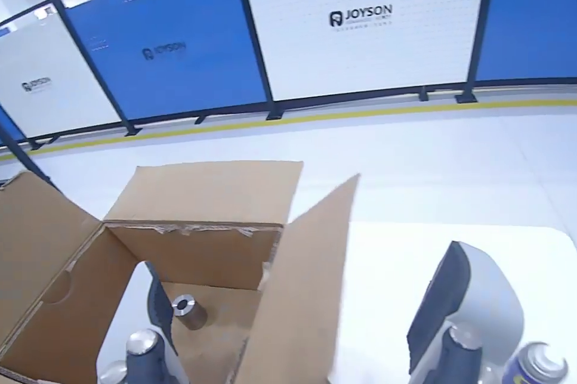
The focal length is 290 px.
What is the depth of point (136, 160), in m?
2.288
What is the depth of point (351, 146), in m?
1.917
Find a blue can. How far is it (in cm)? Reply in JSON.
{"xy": [527, 378], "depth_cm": 27.4}
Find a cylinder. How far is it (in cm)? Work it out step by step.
Location: (191, 312)
Endpoints: (175, 298), (203, 326)
Apparent span = √((203 − 175)² + (326 − 298)²) = 40 px
Real span ≈ 6.0 cm
Depth = focal length × real span ÷ apparent span = 290 × 6.0 ÷ 40 = 43.5 cm
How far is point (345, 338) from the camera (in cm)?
41.1
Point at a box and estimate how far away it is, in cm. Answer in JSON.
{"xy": [26, 250], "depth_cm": 35.2}
